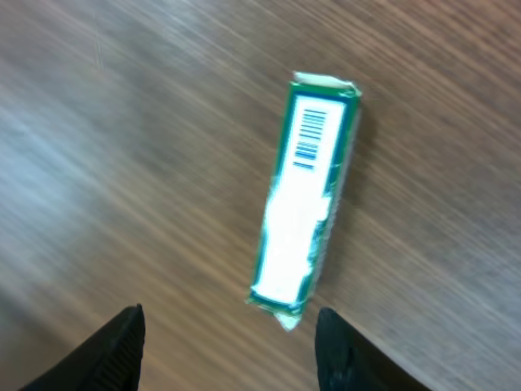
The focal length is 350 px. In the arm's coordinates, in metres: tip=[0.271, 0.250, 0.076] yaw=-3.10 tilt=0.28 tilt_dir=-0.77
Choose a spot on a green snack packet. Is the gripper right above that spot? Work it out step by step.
Green snack packet: pixel (322, 112)
Spot straight below the gripper: (263, 227)
Offset right in the image ≈ 0.023 m
Offset up in the image ≈ 0.056 m
Image right, in the arm's axes = (cos(yaw), sin(yaw)) = (cos(-3.10), sin(-3.10)) = (-0.999, -0.042)
Image up, in the arm's axes = (-sin(yaw), cos(yaw)) = (0.042, -0.999)
Move = offset right × image right + offset up × image up = 0.023 × (-0.999, -0.042) + 0.056 × (0.042, -0.999) = (-0.021, -0.057) m
Target = tip + move = (0.271, 0.250) + (-0.021, -0.057) = (0.250, 0.193) m
Length of the move = √((-0.021)² + (-0.057)²) = 0.061 m
Lined up (within 0.02 m)? 0.061 ≥ 0.02, so no
